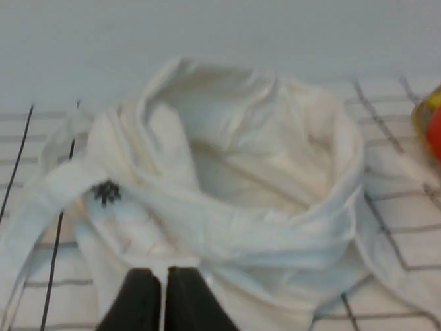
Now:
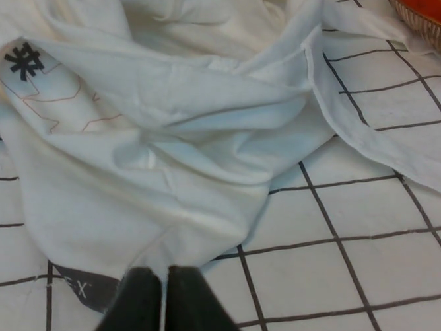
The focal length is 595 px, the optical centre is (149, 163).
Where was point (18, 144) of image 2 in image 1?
[94, 256]
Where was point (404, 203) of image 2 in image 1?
out of view
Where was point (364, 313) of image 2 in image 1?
out of view
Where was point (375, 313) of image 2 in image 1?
out of view
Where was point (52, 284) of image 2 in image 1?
out of view
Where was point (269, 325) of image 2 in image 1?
out of view
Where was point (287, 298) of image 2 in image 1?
out of view
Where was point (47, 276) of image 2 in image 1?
out of view
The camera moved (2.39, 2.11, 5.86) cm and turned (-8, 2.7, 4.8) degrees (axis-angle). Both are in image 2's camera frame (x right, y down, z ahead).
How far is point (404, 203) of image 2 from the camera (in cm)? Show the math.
In image 1: out of view, so can't triangulate
Depth ≈ 32.0 cm
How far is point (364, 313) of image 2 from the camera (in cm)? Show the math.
In image 1: out of view, so can't triangulate
Depth ≈ 27.0 cm
